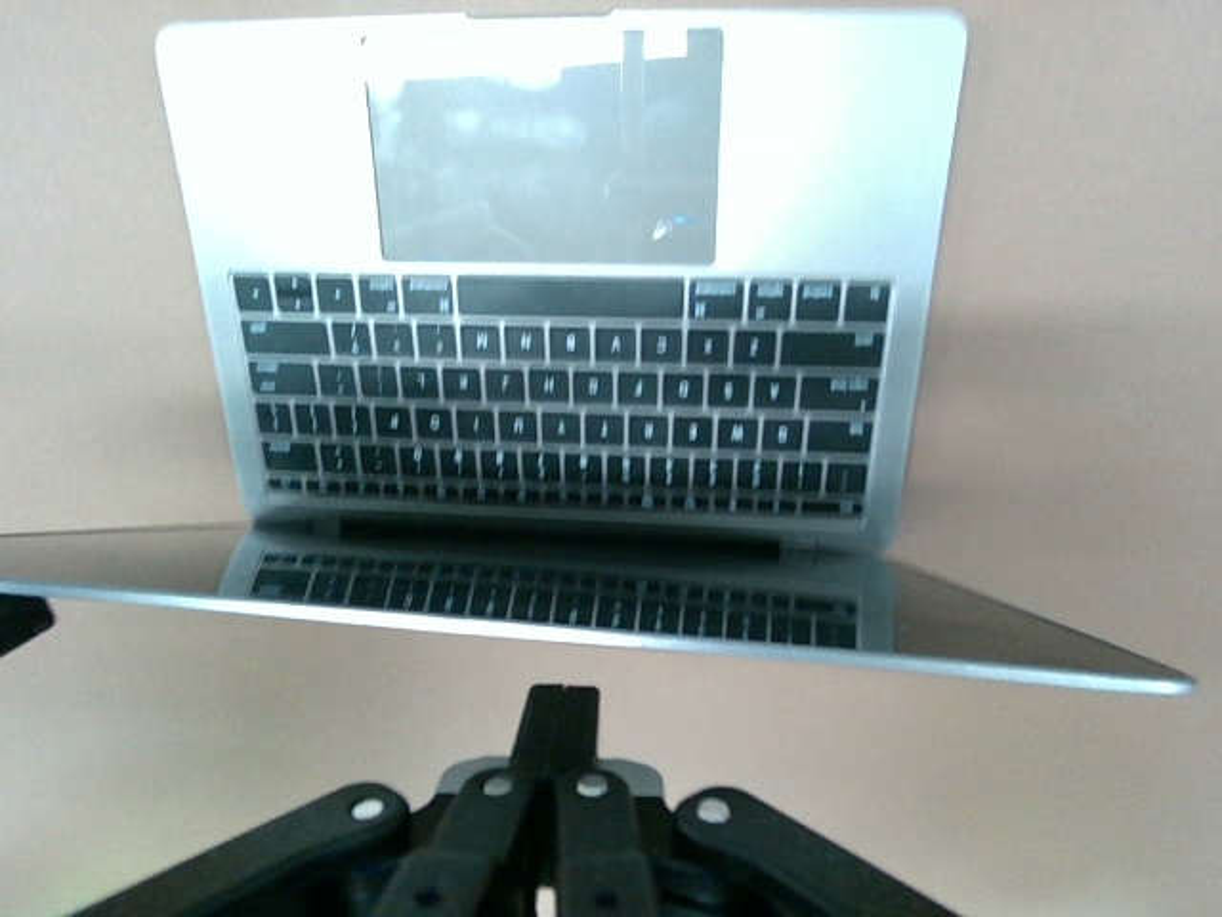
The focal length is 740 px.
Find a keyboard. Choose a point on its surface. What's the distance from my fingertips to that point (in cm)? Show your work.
Where the fingertips would meet: pixel (567, 730), depth ≈ 16.4 cm
Keyboard: pixel (625, 392), depth ≈ 31.1 cm
Forward = object depth - fingertip depth = 31.1 - 16.4 = 14.7 cm
Right of the fingertips ≈ 1.5 cm
Down from the fingertips ≈ -8.9 cm
Distance = √(forward² + right² + down²) = √(14.7² + 1.5² + (-8.9)²) = 17.2 cm
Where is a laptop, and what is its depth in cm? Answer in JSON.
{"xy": [566, 291], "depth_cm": 29.8}
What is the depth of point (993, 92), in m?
0.267
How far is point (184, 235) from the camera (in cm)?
31.2
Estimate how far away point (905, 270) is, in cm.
28.4
